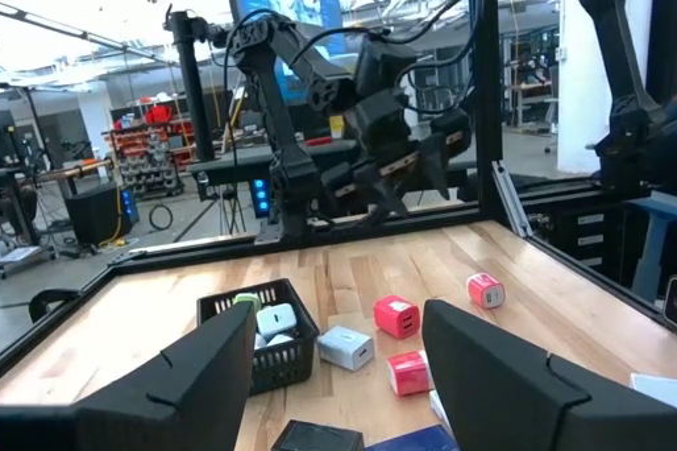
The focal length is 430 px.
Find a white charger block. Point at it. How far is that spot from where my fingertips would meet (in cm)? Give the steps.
Where the fingertips would meet: pixel (342, 316), depth ≈ 11.0 cm
White charger block: pixel (347, 348), depth ≈ 41.7 cm
Forward = object depth − fingertip depth = 41.7 − 11.0 = 30.7 cm
Right of the fingertips ≈ 3.3 cm
Down from the fingertips ≈ 8.6 cm
Straight-line distance = √(forward² + right² + down²) = √(30.7² + 3.3² + 8.6²) = 32.1 cm
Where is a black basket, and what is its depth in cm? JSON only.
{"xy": [282, 363], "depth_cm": 39.2}
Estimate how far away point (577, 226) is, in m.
0.756
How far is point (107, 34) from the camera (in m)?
4.241
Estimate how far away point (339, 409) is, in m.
0.370
